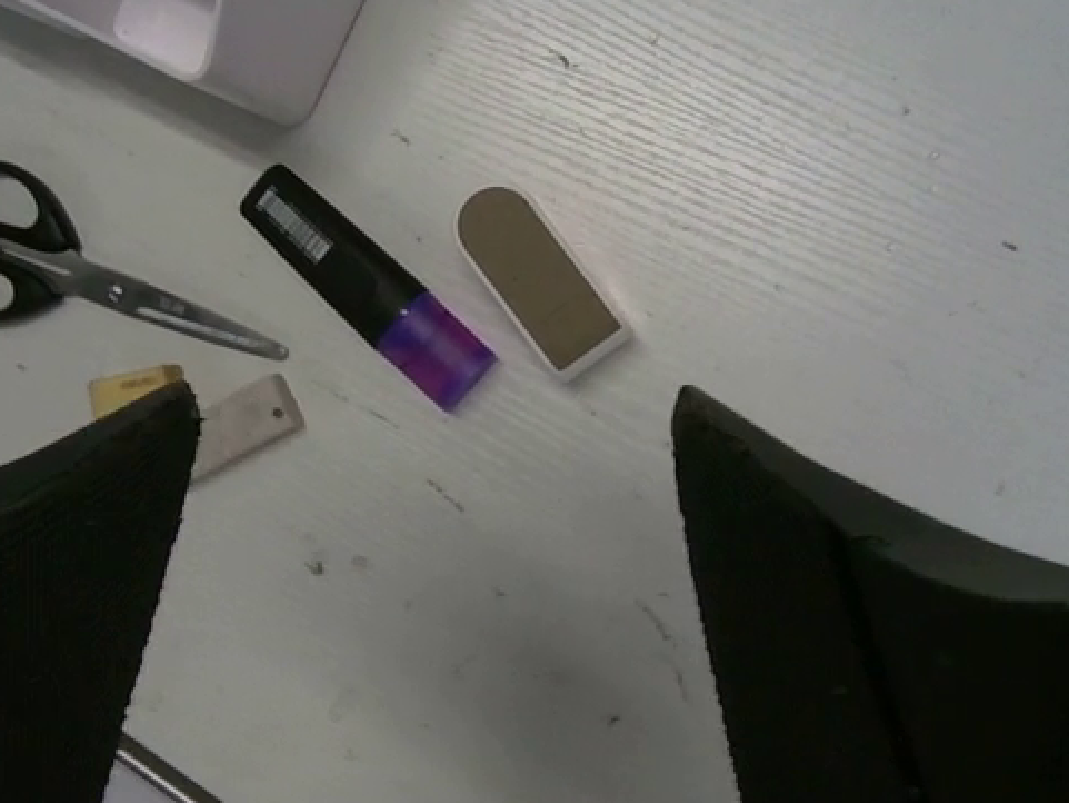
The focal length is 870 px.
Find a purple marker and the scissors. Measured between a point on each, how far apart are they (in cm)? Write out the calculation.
Purple marker: pixel (347, 270), depth ≈ 29.7 cm
Scissors: pixel (36, 259), depth ≈ 33.6 cm
Gap in the image plane ≈ 12.7 cm
Depth gap = 33.6 - 29.7 = 3.9 cm
Straight-line distance = sqrt(gap in the image plane^2 + depth gap^2) = sqrt(12.7^2 + 3.9^2) = 13.3 cm
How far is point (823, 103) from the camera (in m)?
0.276
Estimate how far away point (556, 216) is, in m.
0.295
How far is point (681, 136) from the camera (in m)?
0.286
